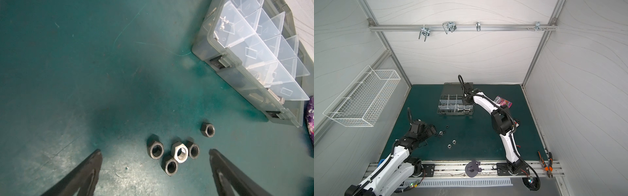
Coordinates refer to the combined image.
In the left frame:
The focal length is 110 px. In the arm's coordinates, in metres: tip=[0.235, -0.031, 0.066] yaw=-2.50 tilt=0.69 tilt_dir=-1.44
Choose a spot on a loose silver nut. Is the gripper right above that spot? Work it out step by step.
Loose silver nut: at (180, 153)
Spot straight below the gripper: (137, 140)
Error right in the picture ~ 0.069 m
Error up in the picture ~ -0.025 m
Picture right, in the arm's axes = (cos(yaw), sin(yaw)) = (cos(-2.50), sin(-2.50)) = (-0.801, -0.598)
Picture up, in the arm's axes = (-sin(yaw), cos(yaw)) = (0.598, -0.801)
Move = error right * picture right + error up * picture up = 0.069 * (-0.801, -0.598) + (-0.025) * (0.598, -0.801) = (-0.070, -0.021) m
Goal = tip + move = (0.235, -0.031) + (-0.070, -0.021) = (0.165, -0.052) m
Distance to move = sqrt((-0.070)**2 + (-0.021)**2) = 0.073 m
Lined up (within 0.02 m)? 0.073 >= 0.02, so no
